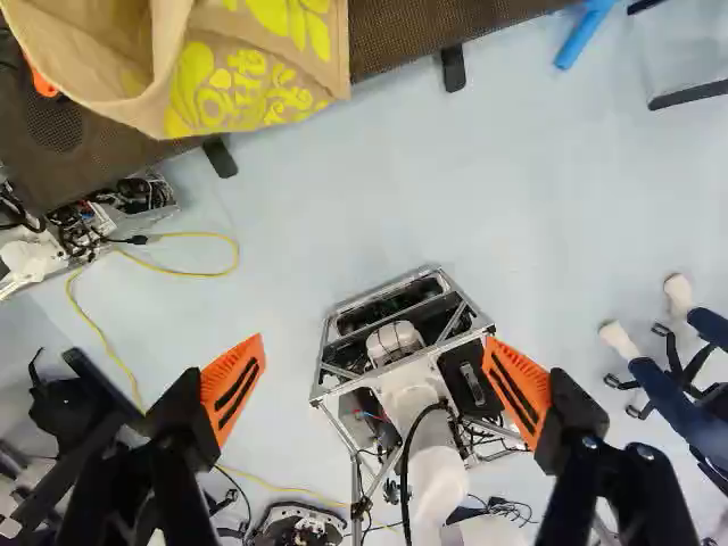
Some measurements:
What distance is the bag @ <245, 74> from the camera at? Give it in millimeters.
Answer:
263mm.
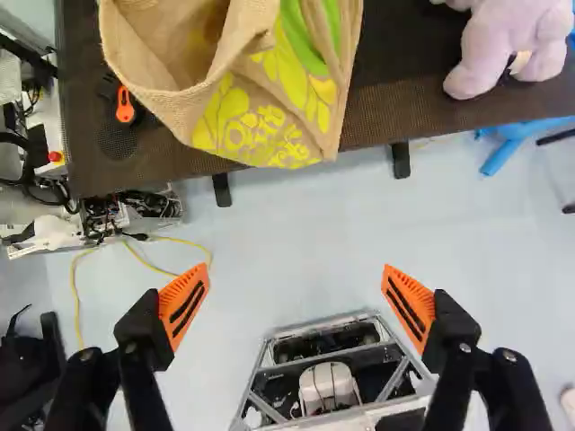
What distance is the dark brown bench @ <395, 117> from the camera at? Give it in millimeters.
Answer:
412mm.
